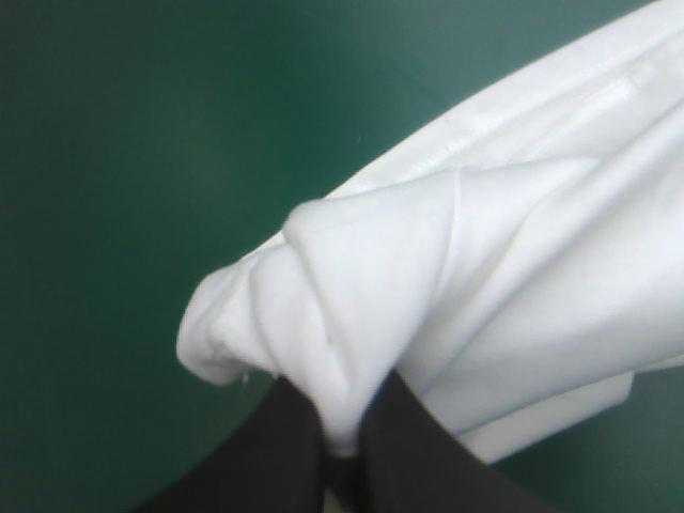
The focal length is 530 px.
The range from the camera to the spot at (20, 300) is twenty-seven centimetres.
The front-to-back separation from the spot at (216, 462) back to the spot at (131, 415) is seventeen centimetres.
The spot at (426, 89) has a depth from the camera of twenty-two centimetres.
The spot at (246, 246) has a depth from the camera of twenty-four centimetres.
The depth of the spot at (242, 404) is twenty-two centimetres.
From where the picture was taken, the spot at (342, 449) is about nine centimetres away.
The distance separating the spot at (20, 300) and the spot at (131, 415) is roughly nine centimetres.
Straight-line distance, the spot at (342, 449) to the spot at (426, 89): seventeen centimetres.
